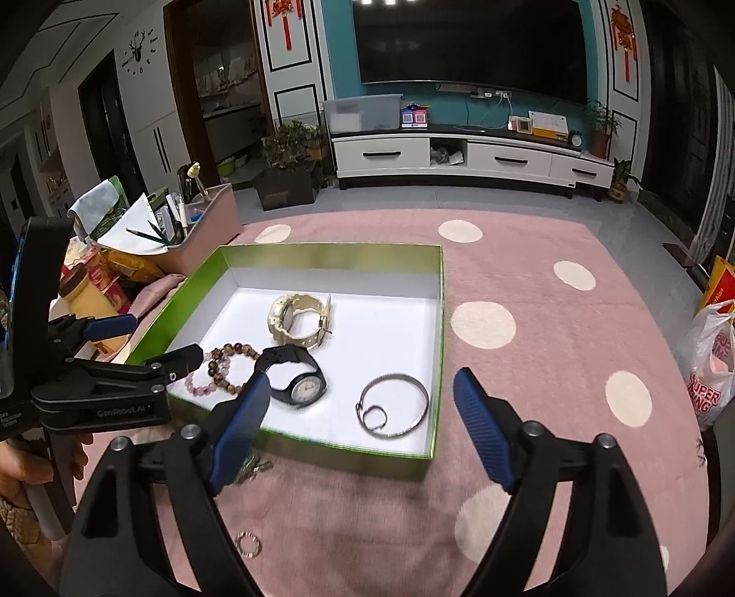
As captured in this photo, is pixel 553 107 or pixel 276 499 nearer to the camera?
pixel 276 499

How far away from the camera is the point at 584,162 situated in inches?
52.59

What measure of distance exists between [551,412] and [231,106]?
14.691ft

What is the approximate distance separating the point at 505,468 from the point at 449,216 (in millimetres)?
462

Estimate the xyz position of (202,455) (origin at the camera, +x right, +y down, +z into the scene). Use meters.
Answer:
(-0.046, 0.045, 0.062)

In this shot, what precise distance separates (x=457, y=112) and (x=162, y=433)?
218.2cm

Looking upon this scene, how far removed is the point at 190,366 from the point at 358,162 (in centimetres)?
175.9

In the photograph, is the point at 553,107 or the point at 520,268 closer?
the point at 520,268

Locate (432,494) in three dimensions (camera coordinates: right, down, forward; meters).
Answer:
(0.051, 0.145, 0.168)

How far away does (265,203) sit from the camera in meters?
1.745

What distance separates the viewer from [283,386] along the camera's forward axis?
254mm

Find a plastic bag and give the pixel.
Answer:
[708,367]

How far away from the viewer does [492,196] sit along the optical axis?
62.35 inches

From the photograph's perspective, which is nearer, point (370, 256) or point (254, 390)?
point (254, 390)

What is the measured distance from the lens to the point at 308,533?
15.2cm

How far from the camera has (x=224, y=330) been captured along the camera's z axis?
1.044 feet

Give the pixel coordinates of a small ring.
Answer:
[248, 543]

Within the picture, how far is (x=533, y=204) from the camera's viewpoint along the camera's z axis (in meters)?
1.491

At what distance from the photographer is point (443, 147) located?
1621mm
